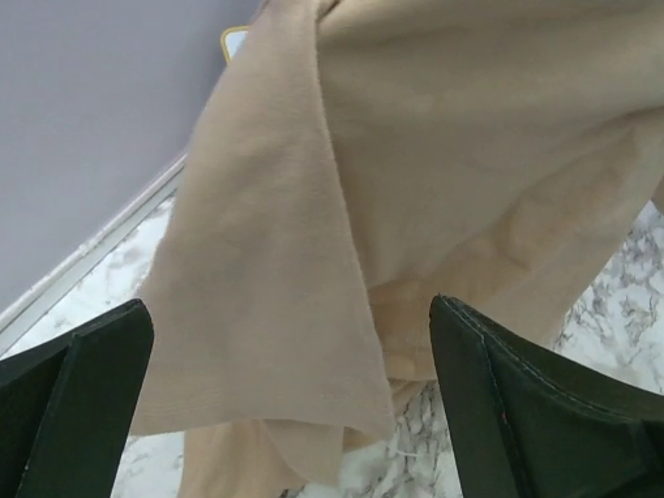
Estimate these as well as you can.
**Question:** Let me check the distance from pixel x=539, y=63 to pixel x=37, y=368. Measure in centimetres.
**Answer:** 17.9

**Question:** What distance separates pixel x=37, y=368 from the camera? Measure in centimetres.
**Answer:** 8.8

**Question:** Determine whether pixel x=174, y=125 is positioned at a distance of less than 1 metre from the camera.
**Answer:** yes

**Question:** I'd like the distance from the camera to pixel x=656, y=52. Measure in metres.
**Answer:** 0.204

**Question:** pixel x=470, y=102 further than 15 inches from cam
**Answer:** no

